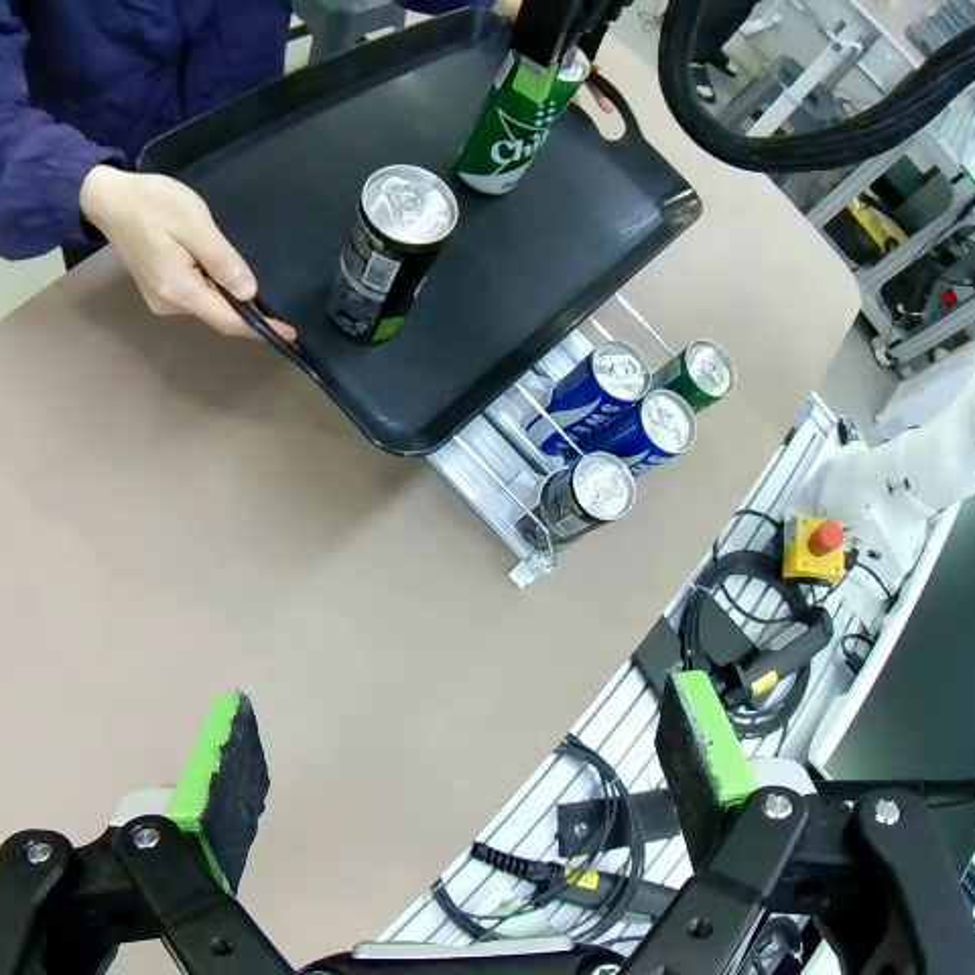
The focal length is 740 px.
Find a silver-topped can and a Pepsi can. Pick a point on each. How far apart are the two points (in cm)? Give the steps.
Silver-topped can: pixel (588, 496), depth ≈ 52.1 cm
Pepsi can: pixel (610, 380), depth ≈ 53.2 cm
Gap across the image ≈ 8.9 cm
Depth gap = 53.2 - 52.1 = 1.1 cm
Distance = √(gap across the image² + depth gap²) = √(8.9² + 1.1²) = 9.0 cm
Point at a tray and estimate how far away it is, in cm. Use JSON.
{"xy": [279, 161], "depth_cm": 51.0}
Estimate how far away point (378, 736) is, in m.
0.561
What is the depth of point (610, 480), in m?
0.528
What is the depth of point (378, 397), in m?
0.497
